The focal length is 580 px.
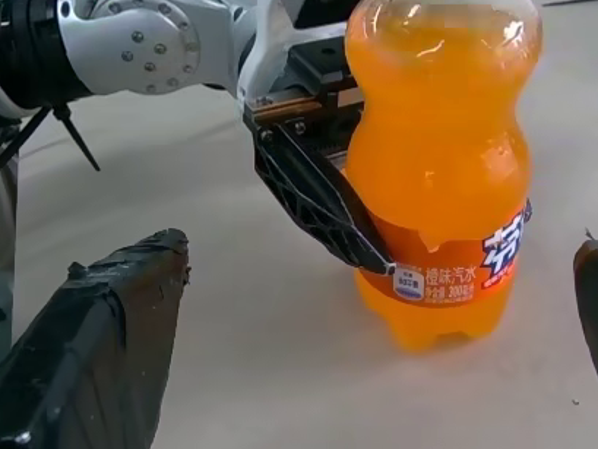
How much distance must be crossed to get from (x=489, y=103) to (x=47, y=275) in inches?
9.17

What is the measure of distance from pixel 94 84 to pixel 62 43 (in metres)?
0.03

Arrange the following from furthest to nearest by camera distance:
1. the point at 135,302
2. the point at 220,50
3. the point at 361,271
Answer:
the point at 220,50 → the point at 361,271 → the point at 135,302

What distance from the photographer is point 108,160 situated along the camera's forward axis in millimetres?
374

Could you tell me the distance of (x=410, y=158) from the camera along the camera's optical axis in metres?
0.16

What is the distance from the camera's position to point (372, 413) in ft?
0.66

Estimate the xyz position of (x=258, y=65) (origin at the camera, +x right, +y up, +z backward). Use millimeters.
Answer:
(-17, 65, -234)

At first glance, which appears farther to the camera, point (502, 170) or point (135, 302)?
point (502, 170)

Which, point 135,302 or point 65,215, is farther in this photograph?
point 65,215

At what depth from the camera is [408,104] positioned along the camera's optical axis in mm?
151

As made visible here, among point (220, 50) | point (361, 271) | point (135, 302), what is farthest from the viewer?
point (220, 50)

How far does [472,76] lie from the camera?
0.469ft

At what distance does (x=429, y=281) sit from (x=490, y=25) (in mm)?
80

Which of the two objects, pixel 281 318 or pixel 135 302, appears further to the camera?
pixel 281 318

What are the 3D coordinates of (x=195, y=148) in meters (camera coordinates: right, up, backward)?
(-0.065, 0.048, -0.366)

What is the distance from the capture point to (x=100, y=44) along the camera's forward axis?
29.0cm

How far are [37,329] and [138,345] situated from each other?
0.050 ft

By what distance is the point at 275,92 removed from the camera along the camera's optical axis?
228 millimetres

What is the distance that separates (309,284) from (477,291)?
8.4 cm

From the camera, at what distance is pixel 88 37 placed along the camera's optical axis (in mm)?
289

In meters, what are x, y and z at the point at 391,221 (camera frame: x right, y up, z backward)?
(0.028, 0.001, -0.176)

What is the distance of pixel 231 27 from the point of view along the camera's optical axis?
27.9 cm

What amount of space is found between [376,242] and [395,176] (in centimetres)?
2.6
